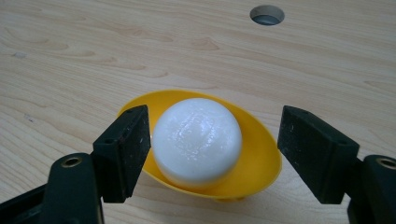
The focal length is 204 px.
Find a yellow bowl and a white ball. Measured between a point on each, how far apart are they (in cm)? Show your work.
Yellow bowl: at (260, 158), depth ~ 14.6 cm
White ball: at (198, 140), depth ~ 13.8 cm
Gap in the image plane ~ 4.7 cm
Depth gap = 14.6 - 13.8 = 0.8 cm
Total distance = sqrt(gap in the image plane**2 + depth gap**2) = sqrt(4.7**2 + 0.8**2) = 4.8 cm
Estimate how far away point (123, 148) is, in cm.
7.1
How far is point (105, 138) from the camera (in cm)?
7.0
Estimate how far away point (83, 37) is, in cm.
30.5
